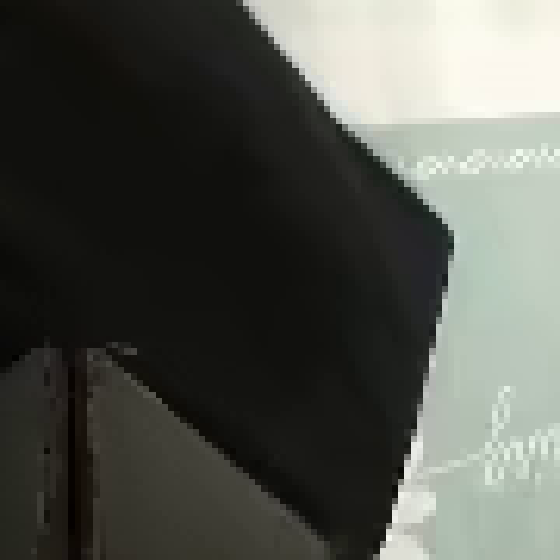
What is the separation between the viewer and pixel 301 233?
1.632 feet

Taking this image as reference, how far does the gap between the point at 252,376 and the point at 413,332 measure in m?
0.09

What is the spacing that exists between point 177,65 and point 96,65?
3.2cm

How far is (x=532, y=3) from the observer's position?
668mm

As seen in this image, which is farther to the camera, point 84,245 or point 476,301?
point 476,301

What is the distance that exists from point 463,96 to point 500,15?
52 mm

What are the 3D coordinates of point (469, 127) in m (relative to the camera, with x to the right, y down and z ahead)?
(0.076, -0.062, 0.618)

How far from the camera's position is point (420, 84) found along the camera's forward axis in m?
0.60

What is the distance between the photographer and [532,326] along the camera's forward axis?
2.070ft

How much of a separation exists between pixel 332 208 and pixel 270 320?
5.0 centimetres

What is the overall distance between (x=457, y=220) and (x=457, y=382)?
6.4 centimetres

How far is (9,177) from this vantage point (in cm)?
41.2

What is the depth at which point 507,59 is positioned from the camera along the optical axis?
2.118 ft

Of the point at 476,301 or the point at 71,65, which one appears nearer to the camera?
the point at 71,65

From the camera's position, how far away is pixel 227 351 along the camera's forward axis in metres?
0.47

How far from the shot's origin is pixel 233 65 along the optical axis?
48.2 centimetres

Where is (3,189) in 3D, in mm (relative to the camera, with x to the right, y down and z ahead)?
(-76, -25, 410)

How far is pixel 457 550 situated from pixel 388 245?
0.12 m

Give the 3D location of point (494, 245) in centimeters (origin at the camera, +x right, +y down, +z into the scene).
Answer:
(8.6, -1.4, 61.9)

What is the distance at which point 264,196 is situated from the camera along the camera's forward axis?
0.48 metres

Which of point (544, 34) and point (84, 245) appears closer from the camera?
point (84, 245)
